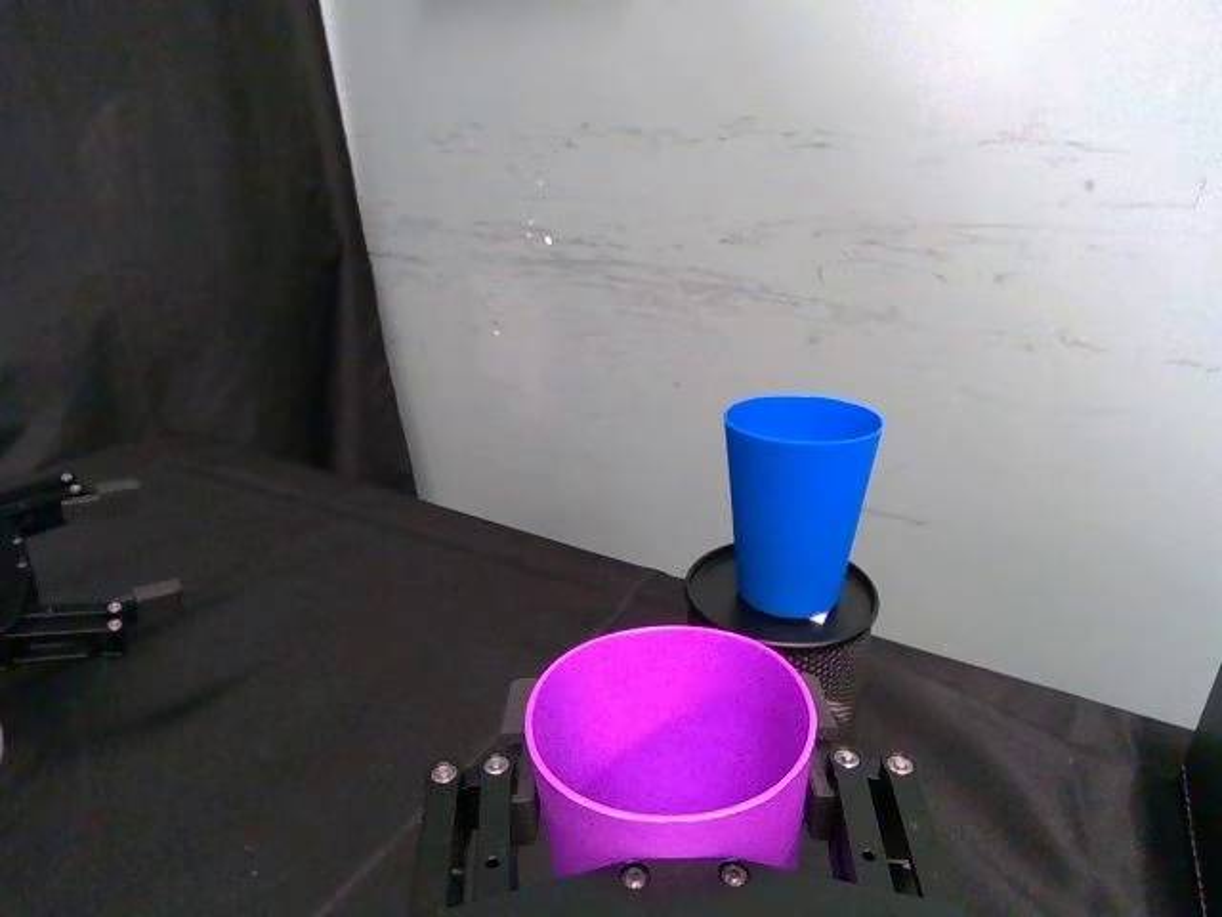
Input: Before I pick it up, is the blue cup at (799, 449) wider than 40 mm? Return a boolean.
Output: True
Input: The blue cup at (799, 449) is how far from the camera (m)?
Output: 0.279
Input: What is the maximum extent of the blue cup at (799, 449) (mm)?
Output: 97
